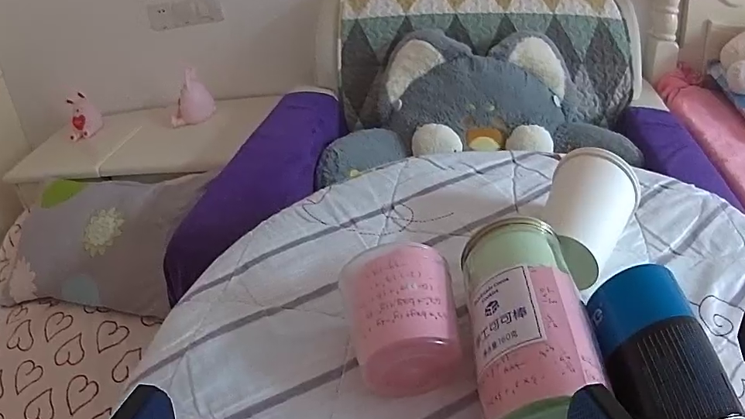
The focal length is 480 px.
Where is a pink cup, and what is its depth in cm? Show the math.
Position in the image: (397, 288)
Edge pixels: (389, 245), (414, 394)
Size in the image = √((414 - 389)² + (394 - 245)²) = 151 px
True size ≈ 8.7 cm
Depth = focal length × true size / size in the image = 480 × 8.7 / 151 = 27.7 cm
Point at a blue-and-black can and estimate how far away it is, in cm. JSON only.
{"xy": [664, 369], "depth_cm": 19.5}
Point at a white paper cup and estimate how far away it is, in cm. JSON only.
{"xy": [595, 190], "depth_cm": 31.3}
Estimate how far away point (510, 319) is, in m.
0.228
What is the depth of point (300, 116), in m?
0.946
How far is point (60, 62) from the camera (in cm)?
136.0
